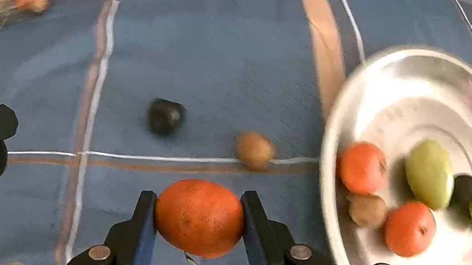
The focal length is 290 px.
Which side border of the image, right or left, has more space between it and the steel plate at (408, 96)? left
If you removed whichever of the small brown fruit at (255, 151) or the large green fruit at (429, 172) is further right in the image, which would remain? the small brown fruit
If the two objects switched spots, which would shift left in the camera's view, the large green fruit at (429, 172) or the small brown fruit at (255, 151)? the large green fruit
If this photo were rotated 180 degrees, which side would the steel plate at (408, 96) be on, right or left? left
